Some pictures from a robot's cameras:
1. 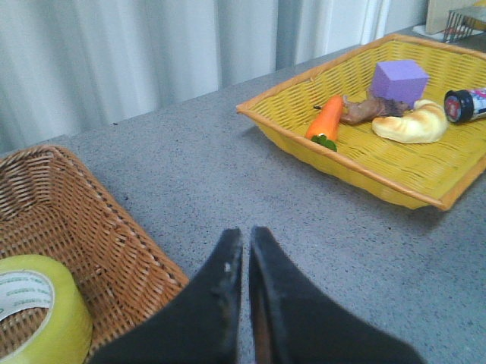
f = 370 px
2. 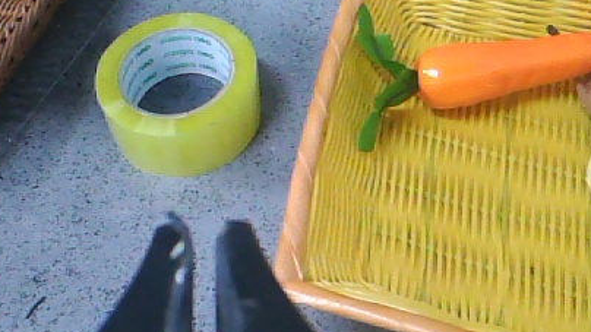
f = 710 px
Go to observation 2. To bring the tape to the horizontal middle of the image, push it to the right.
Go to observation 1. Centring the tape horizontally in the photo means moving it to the right.
